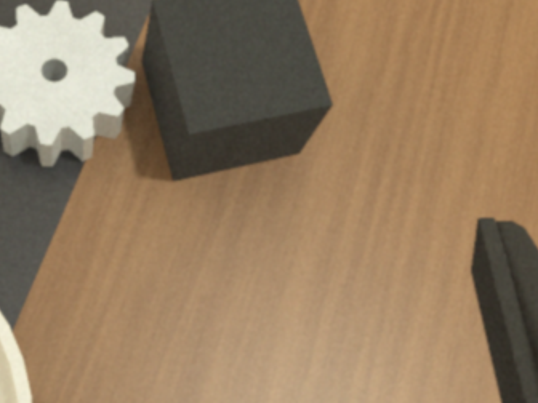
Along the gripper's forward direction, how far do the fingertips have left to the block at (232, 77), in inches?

6 inches

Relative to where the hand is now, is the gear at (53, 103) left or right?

left

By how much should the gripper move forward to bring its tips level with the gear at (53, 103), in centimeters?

15 centimeters

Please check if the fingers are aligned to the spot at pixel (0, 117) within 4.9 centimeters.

no

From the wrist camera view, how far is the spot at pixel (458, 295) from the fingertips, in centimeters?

20 centimeters

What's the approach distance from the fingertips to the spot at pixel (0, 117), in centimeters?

15 centimeters

